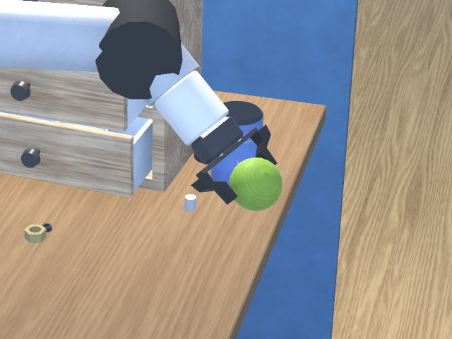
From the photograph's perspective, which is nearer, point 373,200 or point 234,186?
point 234,186

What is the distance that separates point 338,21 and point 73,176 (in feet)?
2.190

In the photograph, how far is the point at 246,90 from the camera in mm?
2566

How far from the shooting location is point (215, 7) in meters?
2.504

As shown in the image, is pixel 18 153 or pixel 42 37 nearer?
pixel 42 37

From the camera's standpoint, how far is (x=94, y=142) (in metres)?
1.971

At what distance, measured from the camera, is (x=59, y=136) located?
198.5 centimetres

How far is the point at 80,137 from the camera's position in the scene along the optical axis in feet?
6.477

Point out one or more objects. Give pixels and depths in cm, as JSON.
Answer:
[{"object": "nut", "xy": [35, 233], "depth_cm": 191.5}]

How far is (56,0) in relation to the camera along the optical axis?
190.0 cm

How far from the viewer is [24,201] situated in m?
2.016

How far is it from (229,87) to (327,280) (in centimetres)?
43.1

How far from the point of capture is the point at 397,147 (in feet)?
11.839

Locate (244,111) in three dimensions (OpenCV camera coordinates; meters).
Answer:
(0.026, -0.083, 2.040)

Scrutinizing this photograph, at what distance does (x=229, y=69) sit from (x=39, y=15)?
36.98 inches

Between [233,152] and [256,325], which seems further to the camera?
[256,325]

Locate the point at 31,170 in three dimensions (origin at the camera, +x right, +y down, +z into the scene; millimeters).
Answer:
(-279, 2, 2027)

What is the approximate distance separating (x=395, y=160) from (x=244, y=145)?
1567mm
